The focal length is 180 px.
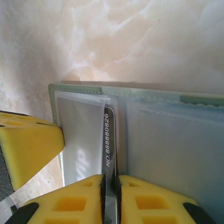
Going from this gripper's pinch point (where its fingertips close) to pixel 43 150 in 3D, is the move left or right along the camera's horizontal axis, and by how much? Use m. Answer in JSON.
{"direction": "left", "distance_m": 0.042}

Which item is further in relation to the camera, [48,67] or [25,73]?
[25,73]

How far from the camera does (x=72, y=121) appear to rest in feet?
0.387

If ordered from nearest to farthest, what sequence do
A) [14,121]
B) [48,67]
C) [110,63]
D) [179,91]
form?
[179,91] → [110,63] → [14,121] → [48,67]

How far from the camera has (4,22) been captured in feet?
0.564

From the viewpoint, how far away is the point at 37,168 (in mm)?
106

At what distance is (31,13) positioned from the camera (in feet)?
0.426

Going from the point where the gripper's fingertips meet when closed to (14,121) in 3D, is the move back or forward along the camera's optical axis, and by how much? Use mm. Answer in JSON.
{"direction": "forward", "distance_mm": 18}

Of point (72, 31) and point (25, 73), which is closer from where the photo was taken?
point (72, 31)

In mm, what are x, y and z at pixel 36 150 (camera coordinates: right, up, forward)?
(-44, -23, 106)

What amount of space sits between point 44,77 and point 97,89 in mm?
66

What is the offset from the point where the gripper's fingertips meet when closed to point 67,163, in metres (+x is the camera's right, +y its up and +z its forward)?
(-0.032, -0.001, 0.042)

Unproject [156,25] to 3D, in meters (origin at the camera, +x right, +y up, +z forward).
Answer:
(0.016, 0.031, 0.066)

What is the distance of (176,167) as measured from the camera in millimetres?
72

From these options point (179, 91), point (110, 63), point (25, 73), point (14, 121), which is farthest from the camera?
point (25, 73)

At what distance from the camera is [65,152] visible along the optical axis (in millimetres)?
134

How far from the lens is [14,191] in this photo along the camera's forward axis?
0.096m

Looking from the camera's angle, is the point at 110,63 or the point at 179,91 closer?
the point at 179,91

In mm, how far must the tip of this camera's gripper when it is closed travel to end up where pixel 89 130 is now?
31

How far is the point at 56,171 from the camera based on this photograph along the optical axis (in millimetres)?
178

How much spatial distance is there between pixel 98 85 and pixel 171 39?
45mm

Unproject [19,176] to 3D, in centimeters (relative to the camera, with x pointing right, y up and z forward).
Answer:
(-4.9, -3.4, 9.6)

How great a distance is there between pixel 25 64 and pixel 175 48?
0.142m

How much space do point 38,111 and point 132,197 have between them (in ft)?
0.434

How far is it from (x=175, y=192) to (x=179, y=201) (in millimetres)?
11

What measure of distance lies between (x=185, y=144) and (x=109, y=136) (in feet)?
0.121

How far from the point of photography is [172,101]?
68mm
